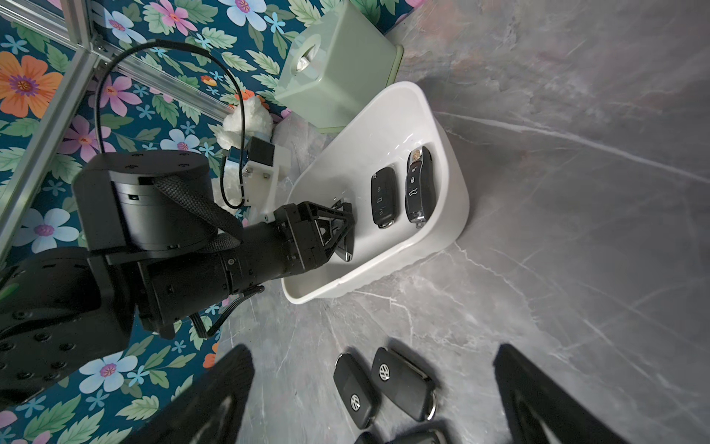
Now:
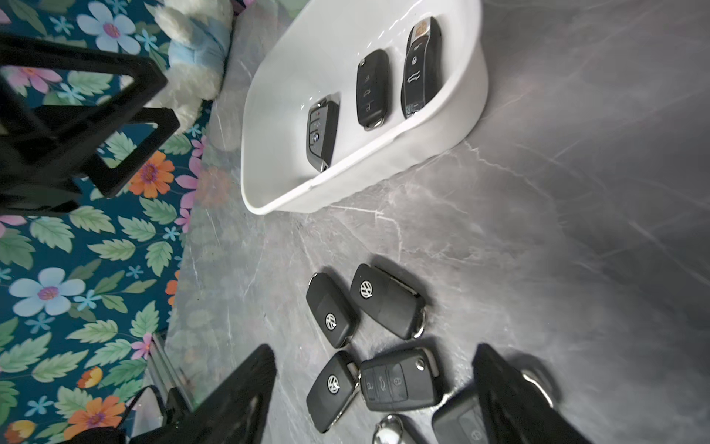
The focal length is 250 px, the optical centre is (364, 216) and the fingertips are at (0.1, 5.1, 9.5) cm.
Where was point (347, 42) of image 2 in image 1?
[363, 158]
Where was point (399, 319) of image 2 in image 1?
[412, 402]
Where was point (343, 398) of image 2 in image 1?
out of view
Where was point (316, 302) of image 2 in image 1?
[342, 382]
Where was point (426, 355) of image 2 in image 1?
[438, 437]
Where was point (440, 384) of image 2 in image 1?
out of view
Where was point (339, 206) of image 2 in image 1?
[360, 292]
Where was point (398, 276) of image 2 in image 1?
[411, 360]
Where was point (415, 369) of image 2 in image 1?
out of view
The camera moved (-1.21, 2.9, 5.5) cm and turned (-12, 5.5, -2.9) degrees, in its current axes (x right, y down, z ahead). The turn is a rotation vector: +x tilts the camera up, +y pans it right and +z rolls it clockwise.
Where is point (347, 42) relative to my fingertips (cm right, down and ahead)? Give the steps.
In image 1: (363, 158)
Lens distortion: small, but non-square pixels can throw off triangulation
Depth by eye ≈ 25.0 cm
Right of the camera ≈ -1.8 cm
Down from the camera ≈ -16.3 cm
Offset = (right, down, depth) - fingertips = (-1.8, -16.3, 25.0) - (0.1, 5.1, 9.5) = (-1.9, -21.4, 15.5) cm
Would the fingertips close on that exact spot? no
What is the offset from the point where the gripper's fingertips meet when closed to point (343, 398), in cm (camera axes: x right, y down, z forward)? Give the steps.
In image 1: out of view, so can't triangulate
Depth by eye ≈ 19.8 cm
Right of the camera ≈ -1.7 cm
Down from the camera ≈ 13.5 cm
Offset = (right, down, depth) - fingertips = (-1.7, 13.5, 19.8) - (0.1, 5.1, 9.5) = (-1.8, 8.4, 10.3) cm
Would the fingertips close on that exact spot? no
